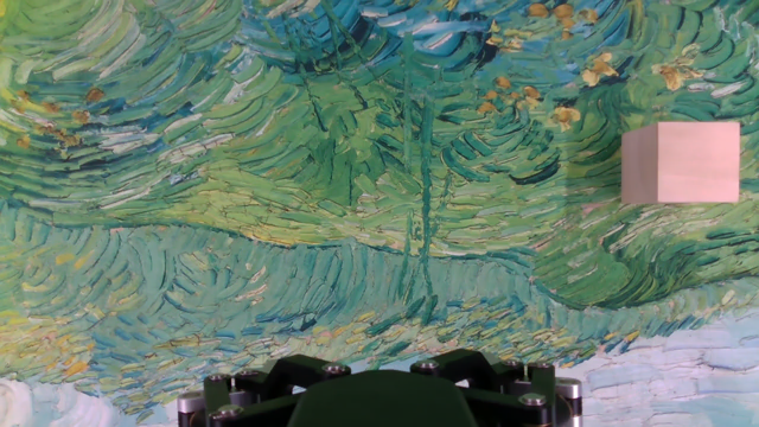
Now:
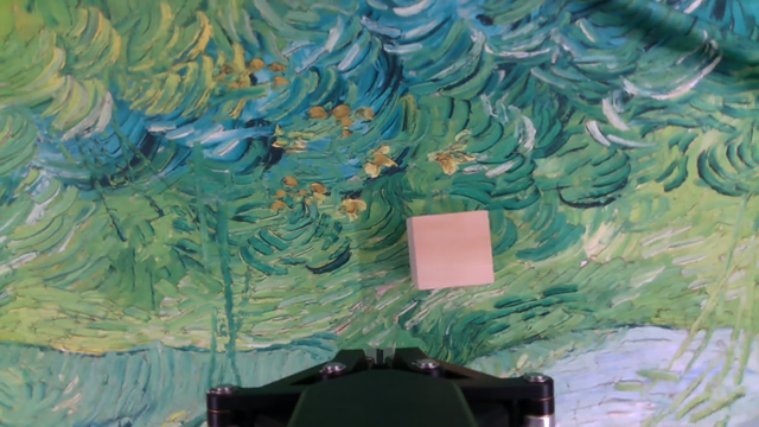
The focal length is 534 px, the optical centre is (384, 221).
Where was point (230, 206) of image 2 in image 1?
[437, 104]
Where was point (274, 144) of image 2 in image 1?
[488, 40]
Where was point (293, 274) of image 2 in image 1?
[495, 182]
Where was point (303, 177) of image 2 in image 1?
[516, 79]
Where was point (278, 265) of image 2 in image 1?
[480, 171]
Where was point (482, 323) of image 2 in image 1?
[690, 253]
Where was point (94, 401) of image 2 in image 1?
[280, 294]
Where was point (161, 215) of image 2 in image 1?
[365, 107]
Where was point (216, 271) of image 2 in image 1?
[416, 171]
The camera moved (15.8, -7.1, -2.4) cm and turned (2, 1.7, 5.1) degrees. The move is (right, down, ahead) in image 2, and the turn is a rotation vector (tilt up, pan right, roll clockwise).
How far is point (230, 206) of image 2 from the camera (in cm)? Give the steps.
In image 1: (437, 104)
Lens distortion: small
Without the rotation = (437, 104) rotated by (-2, -1.7, -5.1) degrees = (411, 120)
Parallax in x = 411 - 230 = 181 px
Pixels from centre = 411 - 384 = 27 px
Depth = (focal length * move right - pixels from centre * move ahead) / parallax = (534 * 15.8 - 27 * (-2.4)) / 181 = (8437.2 - (-64.8)) / 181 = 8502 / 181 = 47.0 cm
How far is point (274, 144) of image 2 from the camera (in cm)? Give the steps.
In image 1: (488, 40)
Lens distortion: small
Without the rotation = (488, 40) rotated by (-2, -1.7, -5.1) degrees = (455, 54)
Parallax in x = 455 - 274 = 181 px
Pixels from centre = 455 - 384 = 71 px
Depth = (focal length * move right - pixels from centre * move ahead) / parallax = (534 * 15.8 - 71 * (-2.4)) / 181 = (8437.2 - (-170.4)) / 181 = 8607.6 / 181 = 47.6 cm
